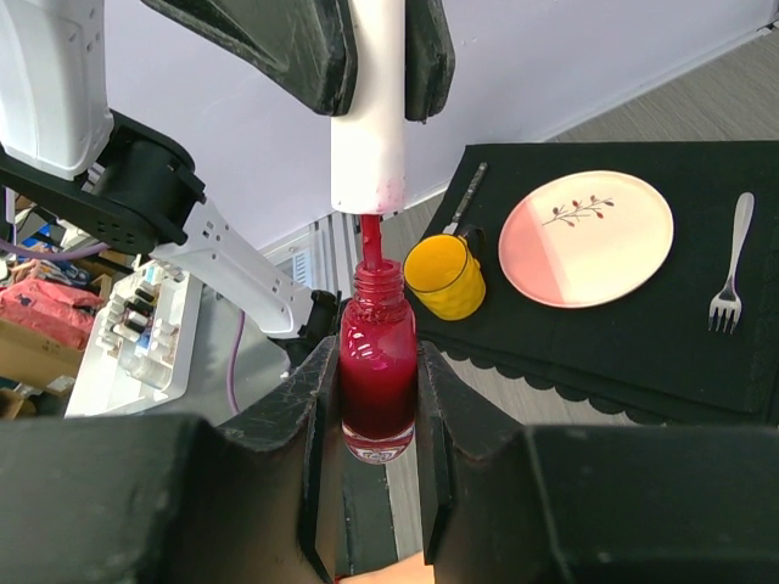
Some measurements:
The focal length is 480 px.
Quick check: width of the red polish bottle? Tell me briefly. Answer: The red polish bottle measures 1.9 centimetres across.
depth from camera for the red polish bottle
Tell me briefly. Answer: From the viewpoint of this photo, the red polish bottle is 11.5 centimetres away.
